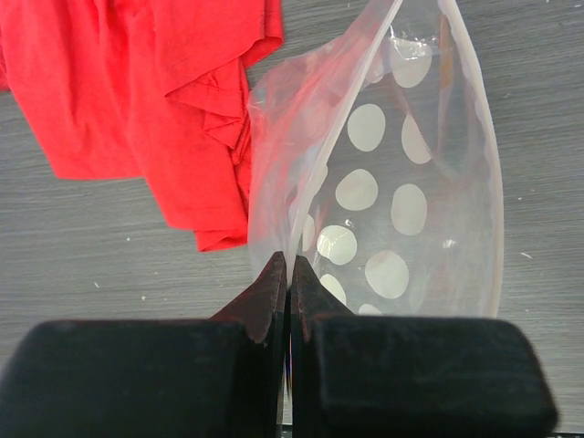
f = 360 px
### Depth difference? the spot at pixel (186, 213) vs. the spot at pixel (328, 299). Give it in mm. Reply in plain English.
Just about 245 millimeters.

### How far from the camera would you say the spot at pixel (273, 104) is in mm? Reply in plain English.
The camera is 317 millimeters from the spot at pixel (273, 104).

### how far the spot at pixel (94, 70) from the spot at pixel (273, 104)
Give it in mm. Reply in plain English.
Around 166 millimeters.

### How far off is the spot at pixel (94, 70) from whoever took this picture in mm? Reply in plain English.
320 millimeters, roughly.

